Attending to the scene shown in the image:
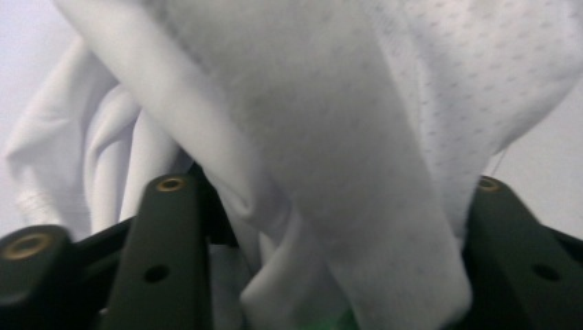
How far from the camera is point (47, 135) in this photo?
8.5cm

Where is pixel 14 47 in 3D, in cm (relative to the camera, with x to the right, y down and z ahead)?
(-11.5, -4.9, 12.3)

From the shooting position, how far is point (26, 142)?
0.269 ft

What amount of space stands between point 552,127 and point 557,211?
0.035m

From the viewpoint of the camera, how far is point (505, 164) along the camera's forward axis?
0.393 feet

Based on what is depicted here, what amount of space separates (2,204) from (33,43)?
2.63 inches

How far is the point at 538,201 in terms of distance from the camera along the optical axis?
0.118m

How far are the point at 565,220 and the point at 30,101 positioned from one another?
21.8 cm

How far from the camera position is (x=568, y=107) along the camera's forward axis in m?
0.125

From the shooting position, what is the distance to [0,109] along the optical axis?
118 mm

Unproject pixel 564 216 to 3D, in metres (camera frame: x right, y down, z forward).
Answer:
(0.108, 0.020, 0.117)

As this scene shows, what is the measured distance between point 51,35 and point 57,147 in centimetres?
7.2

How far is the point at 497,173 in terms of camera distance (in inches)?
4.69

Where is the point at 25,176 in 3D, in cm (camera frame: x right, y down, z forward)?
(-7.2, 0.3, 8.0)

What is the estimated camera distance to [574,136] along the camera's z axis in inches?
4.85

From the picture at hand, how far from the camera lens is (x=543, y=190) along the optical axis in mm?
118

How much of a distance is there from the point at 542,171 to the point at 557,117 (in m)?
0.025
